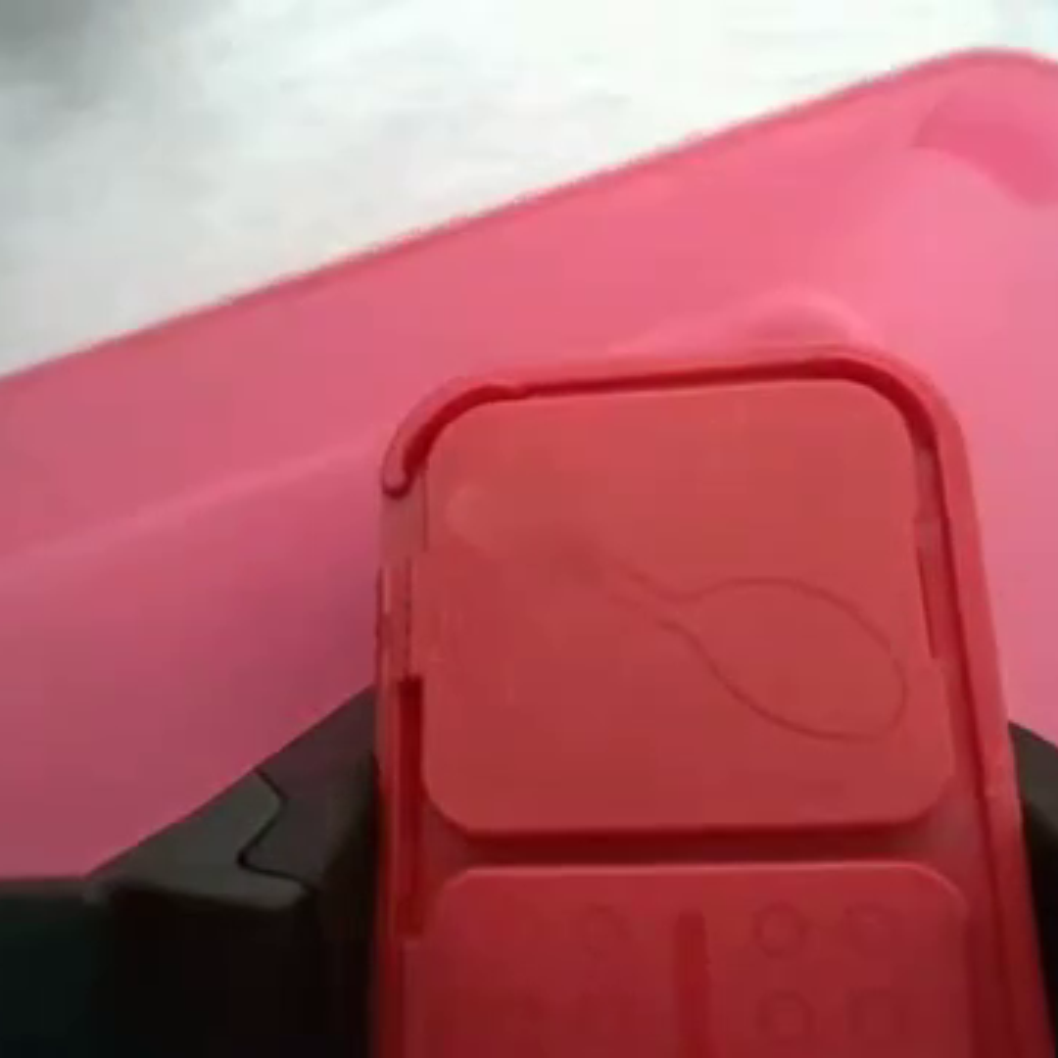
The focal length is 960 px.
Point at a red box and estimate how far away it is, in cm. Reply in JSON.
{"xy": [680, 636], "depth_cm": 7.5}
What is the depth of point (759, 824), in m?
0.070
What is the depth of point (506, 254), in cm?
17.8
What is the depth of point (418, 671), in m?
0.076
